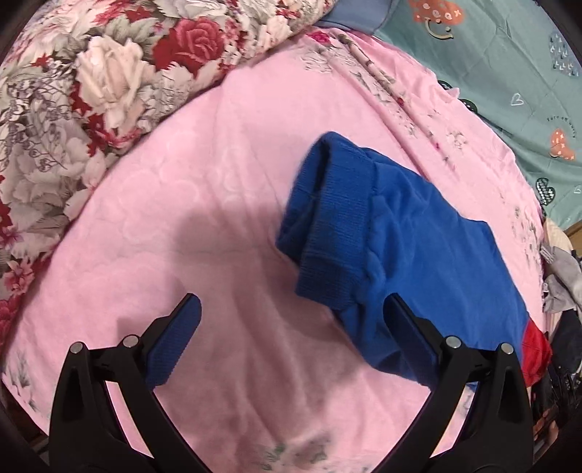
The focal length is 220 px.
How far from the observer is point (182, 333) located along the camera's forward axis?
8.5cm

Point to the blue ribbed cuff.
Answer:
(334, 226)

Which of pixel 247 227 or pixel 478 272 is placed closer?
pixel 247 227

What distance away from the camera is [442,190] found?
0.765ft

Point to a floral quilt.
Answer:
(91, 91)

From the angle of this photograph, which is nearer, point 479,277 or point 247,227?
point 247,227

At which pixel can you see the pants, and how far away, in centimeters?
[429, 255], 15.3 centimeters

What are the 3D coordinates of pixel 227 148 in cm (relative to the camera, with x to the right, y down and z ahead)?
(-4.8, -6.3, 15.8)

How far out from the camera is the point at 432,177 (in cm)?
23.5

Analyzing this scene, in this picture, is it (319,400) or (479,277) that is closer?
(319,400)

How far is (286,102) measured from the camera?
0.682 ft

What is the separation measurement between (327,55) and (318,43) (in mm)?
39

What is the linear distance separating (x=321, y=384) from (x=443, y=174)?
29.0 centimetres

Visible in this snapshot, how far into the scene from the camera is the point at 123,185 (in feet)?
0.41

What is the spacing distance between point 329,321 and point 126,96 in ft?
0.67

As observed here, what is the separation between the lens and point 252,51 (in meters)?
0.19

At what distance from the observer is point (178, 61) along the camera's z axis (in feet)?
0.40

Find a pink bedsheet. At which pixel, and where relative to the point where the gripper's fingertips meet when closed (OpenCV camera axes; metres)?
(203, 204), offset (-0.059, -0.053, 0.014)

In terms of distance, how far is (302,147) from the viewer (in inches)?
7.44

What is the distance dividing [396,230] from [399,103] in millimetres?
269

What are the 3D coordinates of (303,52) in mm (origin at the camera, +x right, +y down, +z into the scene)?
(19, -271, 260)
